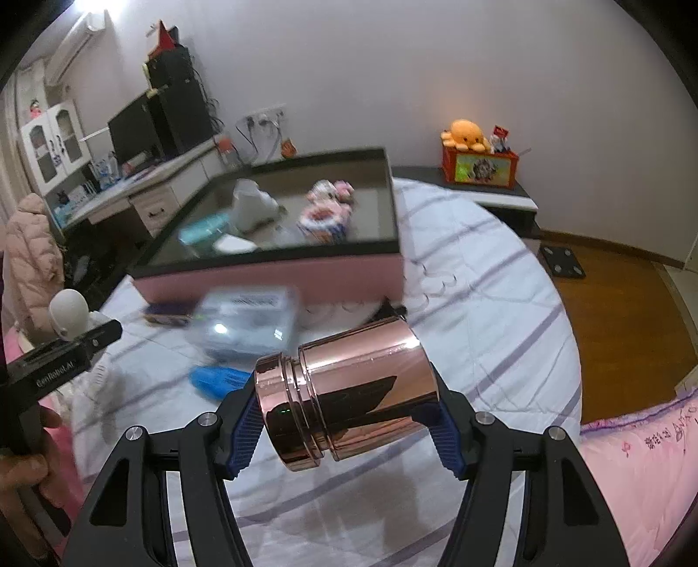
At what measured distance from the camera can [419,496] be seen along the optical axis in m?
0.114

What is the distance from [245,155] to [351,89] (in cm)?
67.0

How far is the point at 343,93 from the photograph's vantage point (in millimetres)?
977

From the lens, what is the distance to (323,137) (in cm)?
115.7

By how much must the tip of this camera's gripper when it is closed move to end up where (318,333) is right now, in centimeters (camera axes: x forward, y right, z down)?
(7.7, -2.1, -1.0)

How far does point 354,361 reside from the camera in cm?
8.9

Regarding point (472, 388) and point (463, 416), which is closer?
point (463, 416)

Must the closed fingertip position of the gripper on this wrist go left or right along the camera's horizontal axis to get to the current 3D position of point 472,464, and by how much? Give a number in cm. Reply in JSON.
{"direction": "right", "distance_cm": 3.5}

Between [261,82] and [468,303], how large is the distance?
1394 millimetres

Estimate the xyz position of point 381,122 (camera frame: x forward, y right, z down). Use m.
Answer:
(1.059, 0.178, -0.829)

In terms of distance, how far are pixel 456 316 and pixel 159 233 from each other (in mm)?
339

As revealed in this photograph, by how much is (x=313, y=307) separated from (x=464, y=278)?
134 millimetres

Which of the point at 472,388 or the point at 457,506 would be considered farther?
the point at 472,388

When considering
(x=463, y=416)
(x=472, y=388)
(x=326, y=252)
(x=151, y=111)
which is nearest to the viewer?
(x=463, y=416)

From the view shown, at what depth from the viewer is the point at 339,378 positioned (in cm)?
8.6

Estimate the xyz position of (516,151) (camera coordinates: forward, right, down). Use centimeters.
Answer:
(99.0, 86.6, -73.8)

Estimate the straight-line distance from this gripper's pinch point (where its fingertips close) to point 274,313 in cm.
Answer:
8.1

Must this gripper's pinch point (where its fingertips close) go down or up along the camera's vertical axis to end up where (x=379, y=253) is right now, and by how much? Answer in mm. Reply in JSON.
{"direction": "up", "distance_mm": 68}

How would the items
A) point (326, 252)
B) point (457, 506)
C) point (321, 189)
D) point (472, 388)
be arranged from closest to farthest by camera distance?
point (457, 506)
point (472, 388)
point (326, 252)
point (321, 189)

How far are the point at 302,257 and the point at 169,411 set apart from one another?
16.4 centimetres

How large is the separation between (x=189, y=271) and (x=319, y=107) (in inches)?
47.77

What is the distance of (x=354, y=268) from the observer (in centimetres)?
19.4

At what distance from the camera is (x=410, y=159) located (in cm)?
117.1

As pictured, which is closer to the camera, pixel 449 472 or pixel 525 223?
pixel 449 472

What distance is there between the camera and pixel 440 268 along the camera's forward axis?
0.232m

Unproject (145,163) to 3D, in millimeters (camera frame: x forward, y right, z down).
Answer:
(1142, -1197, -817)

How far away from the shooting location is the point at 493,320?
18.6 centimetres
